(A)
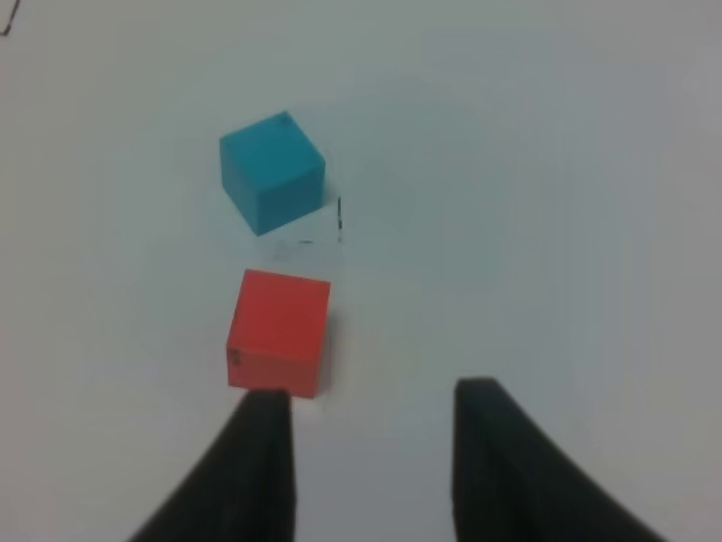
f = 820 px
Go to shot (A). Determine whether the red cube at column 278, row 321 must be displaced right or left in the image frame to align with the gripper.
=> right
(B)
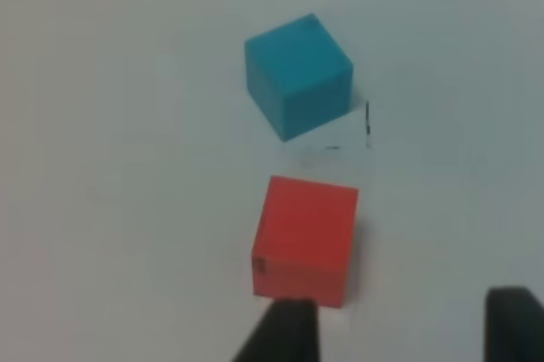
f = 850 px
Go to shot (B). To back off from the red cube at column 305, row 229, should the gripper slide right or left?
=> right
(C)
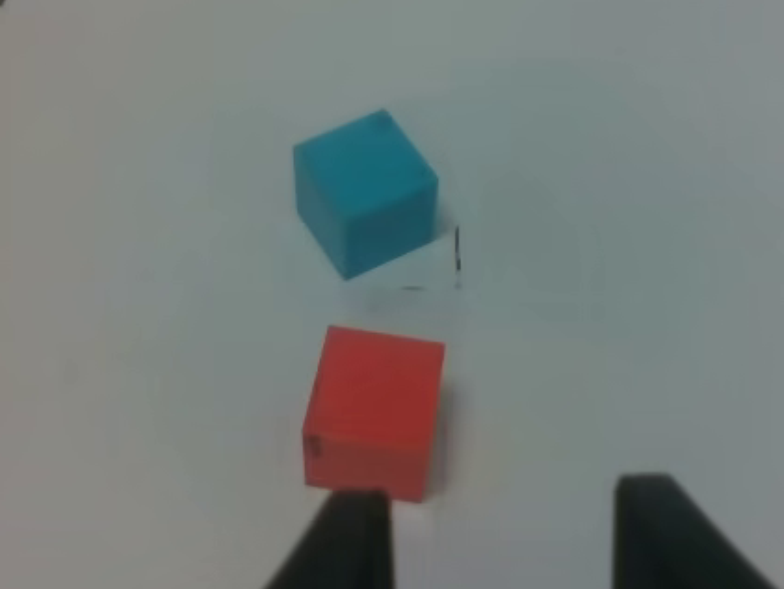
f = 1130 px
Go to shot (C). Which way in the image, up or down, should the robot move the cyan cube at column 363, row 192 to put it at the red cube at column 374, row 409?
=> down
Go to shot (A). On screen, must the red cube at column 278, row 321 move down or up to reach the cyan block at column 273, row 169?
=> up
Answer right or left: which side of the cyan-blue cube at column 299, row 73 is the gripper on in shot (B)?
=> right
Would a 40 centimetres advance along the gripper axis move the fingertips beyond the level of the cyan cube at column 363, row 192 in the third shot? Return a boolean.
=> true
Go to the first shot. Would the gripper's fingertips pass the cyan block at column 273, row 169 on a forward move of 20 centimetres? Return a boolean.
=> false
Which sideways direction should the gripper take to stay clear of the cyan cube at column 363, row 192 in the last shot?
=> right
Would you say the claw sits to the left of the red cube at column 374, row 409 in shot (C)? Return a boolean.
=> false
